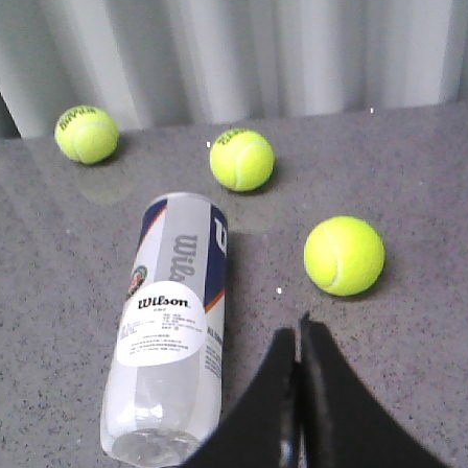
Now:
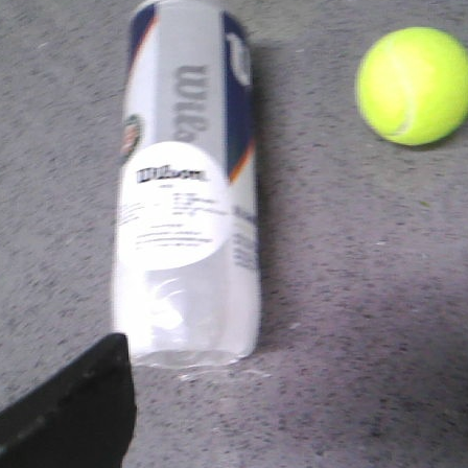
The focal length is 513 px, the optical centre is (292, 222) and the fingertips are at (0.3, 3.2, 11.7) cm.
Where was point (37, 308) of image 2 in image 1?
[28, 428]
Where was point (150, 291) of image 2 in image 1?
[138, 381]
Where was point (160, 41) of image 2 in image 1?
[166, 219]
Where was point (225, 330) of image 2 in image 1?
[193, 414]
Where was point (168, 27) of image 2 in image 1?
[173, 212]
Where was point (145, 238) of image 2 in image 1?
[139, 345]
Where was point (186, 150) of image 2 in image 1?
[177, 286]
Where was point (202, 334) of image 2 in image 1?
[175, 415]
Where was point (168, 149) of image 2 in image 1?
[164, 286]
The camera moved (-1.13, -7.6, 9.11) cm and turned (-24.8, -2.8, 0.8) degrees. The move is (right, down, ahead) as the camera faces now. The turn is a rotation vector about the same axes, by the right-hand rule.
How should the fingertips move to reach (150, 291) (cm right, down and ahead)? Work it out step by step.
In image 1: (138, 381)
Lens distortion: small
Without the rotation = (138, 381) rotated by (24.8, 2.8, -0.8) degrees = (171, 155)
Disparity in y = 155 - 291 = -136 px
Pixels from centre = 155 - 222 = -67 px
Depth = (focal length * move down - pixels from centre * move ahead) / disparity = (513 * (-7.6) - (-67) * 9.11) / (-136) = (-3898.8 - (-610.37)) / (-136) = -3288.43 / (-136) = 24.2 cm
Right of the camera = (x - centre x) * depth / focal length = (150 - 292) * 24.2 / 513 = -6.7 cm
Down from the camera = (y - centre y) * depth / focal length = (291 - 222) * 24.2 / 513 = 3.3 cm
From the fingertips = (right, down, depth) - fingertips = (-6.7, 3.3, 24.2) - (0.3, 3.2, 11.7) = (-7.0, 0.1, 12.5) cm
Would closing now pinch that exact spot? no
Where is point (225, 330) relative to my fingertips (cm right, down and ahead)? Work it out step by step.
In image 1: (193, 414)
Lens distortion: small
Without the rotation = (193, 414) rotated by (24.8, 2.8, -0.8) degrees = (225, 184)
Disparity in y = 184 - 330 = -146 px
Pixels from centre = 184 - 222 = -38 px
Depth = (focal length * move down - pixels from centre * move ahead) / disparity = (513 * (-7.6) - (-38) * 9.11) / (-146) = (-3898.8 - (-346.18)) / (-146) = -3552.62 / (-146) = 24.3 cm
Right of the camera = (x - centre x) * depth / focal length = (225 - 292) * 24.3 / 513 = -3.2 cm
Down from the camera = (y - centre y) * depth / focal length = (330 - 222) * 24.3 / 513 = 5.1 cm
From the fingertips = (right, down, depth) - fingertips = (-3.2, 5.1, 24.3) - (0.3, 3.2, 11.7) = (-3.5, 1.9, 12.6) cm
Would closing now pinch that exact spot? no
